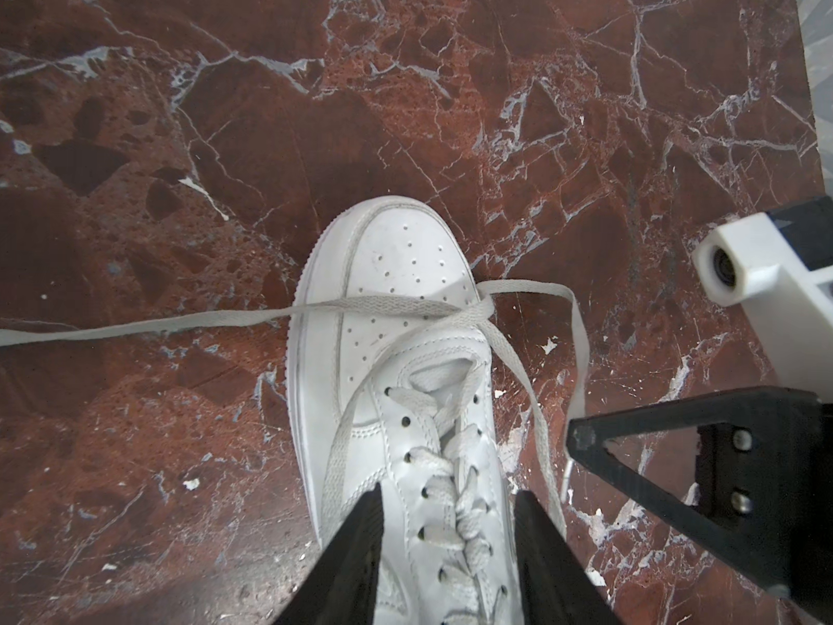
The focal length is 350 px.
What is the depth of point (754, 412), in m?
0.133
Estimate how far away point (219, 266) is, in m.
0.180
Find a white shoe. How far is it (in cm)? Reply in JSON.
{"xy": [389, 363], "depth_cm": 14.7}
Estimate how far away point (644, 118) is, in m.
0.298
